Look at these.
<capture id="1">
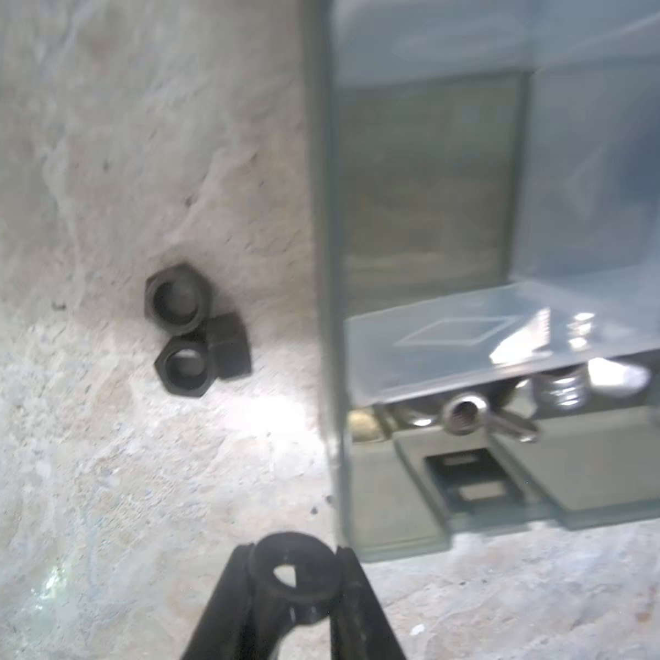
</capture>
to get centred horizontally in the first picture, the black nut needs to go right.
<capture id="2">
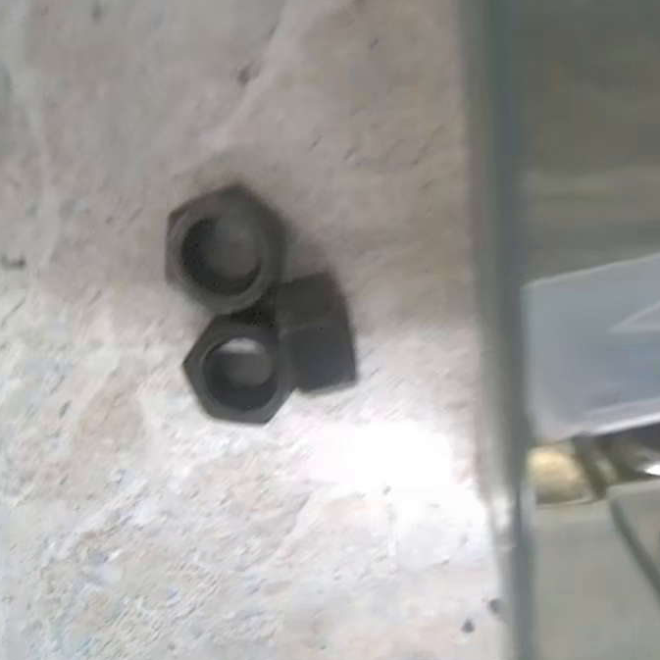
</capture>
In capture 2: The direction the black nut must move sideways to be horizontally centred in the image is right.
